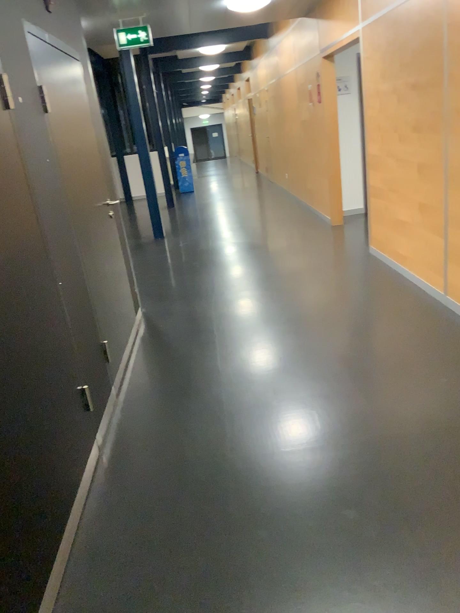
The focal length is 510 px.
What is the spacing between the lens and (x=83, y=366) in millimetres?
2535

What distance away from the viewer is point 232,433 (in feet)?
8.14

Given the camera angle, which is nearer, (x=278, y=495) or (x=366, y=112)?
(x=278, y=495)

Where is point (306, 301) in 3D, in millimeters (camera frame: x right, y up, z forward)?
(614, -15, 4023)

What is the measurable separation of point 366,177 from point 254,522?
12.2ft

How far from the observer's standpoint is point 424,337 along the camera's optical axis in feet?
10.3

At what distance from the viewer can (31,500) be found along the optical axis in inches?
65.0

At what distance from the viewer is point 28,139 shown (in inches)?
87.5

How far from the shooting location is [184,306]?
4.30 meters

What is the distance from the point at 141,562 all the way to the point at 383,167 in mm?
3690

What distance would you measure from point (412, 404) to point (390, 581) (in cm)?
104

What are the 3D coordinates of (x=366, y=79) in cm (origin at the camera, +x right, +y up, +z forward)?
(119, 192, 442)

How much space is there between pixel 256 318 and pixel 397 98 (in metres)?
1.96

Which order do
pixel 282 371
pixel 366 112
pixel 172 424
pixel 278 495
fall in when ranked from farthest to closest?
pixel 366 112 > pixel 282 371 > pixel 172 424 > pixel 278 495

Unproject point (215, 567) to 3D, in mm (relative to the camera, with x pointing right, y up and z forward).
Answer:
(-45, -910, 1732)

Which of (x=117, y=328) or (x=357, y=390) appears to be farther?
(x=117, y=328)

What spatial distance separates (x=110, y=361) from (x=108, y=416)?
2.10 feet

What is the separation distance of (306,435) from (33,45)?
227 centimetres

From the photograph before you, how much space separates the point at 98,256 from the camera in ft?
10.4

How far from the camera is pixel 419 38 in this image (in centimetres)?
332

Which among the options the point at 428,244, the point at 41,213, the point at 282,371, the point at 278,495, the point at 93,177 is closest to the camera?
the point at 278,495

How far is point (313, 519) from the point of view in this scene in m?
1.87

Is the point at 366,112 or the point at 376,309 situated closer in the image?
the point at 376,309
